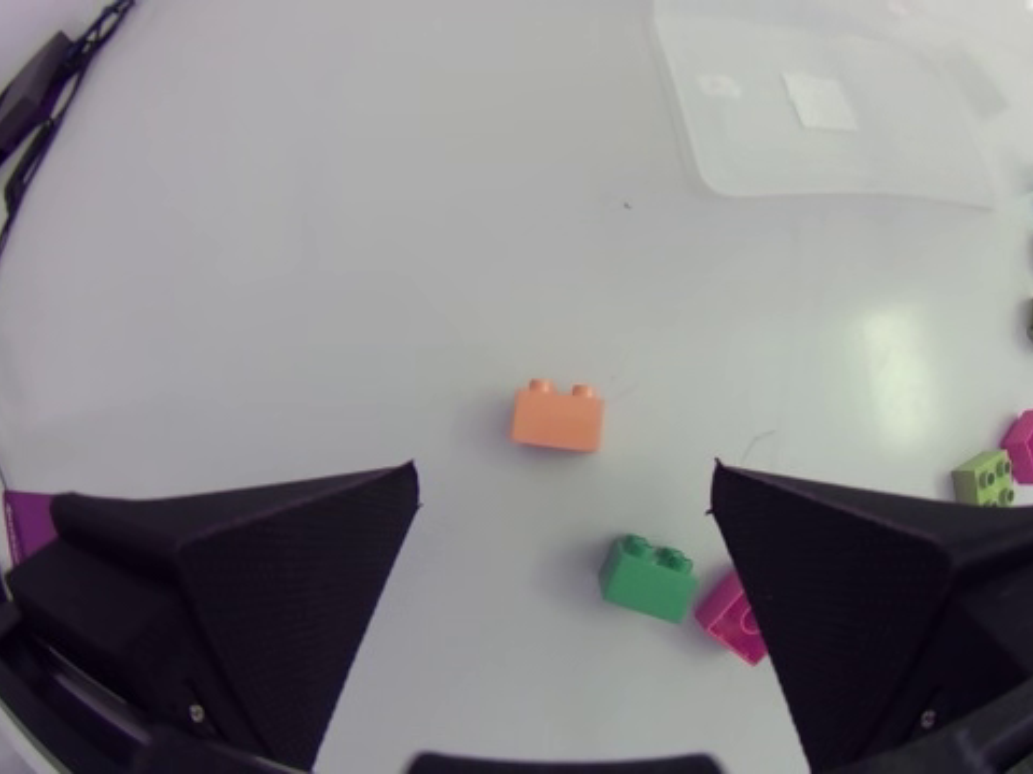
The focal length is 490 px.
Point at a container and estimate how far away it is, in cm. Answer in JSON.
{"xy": [842, 108], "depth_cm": 22.9}
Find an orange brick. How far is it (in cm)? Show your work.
Position in the image: (560, 420)
Edges: (513, 410), (601, 420)
Span in the image = sqrt((601 - 513)^2 + (420 - 410)^2) = 89 px
Physical span ≈ 3.1 cm
Depth = focal length * physical span / span in the image = 490 * 3.1 / 89 = 17.1 cm
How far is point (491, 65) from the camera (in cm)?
23.5
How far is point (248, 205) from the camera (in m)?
0.224
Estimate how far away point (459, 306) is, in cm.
21.0
